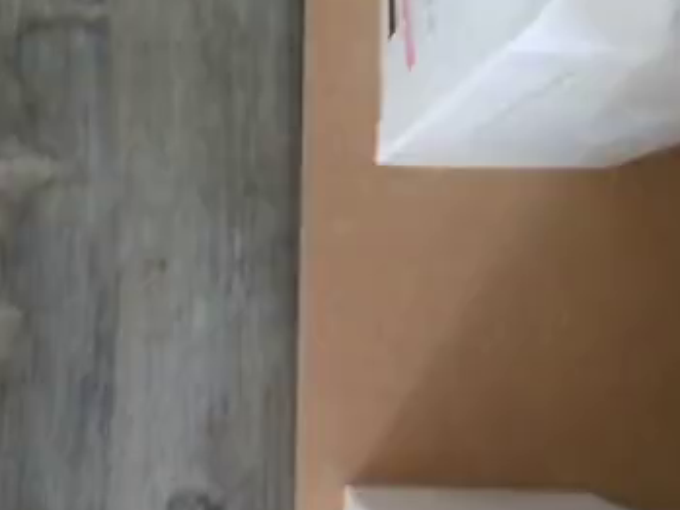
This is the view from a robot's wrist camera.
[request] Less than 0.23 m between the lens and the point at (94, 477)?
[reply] no
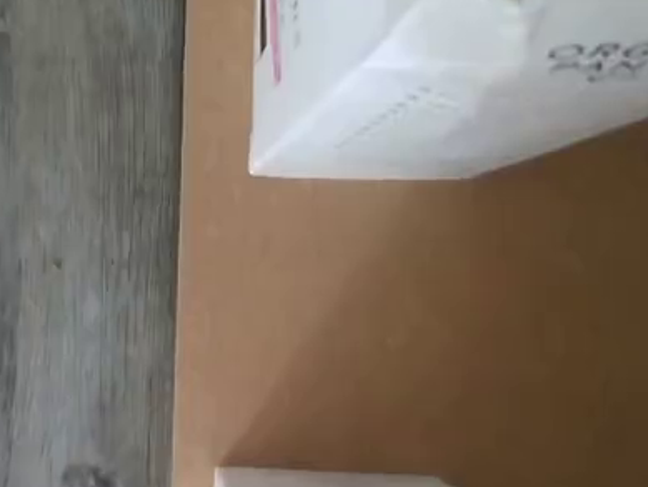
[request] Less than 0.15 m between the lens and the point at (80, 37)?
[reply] no
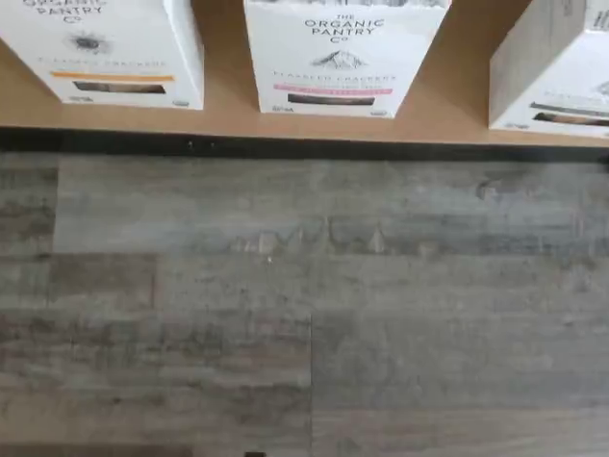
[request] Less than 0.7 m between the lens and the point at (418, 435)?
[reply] yes
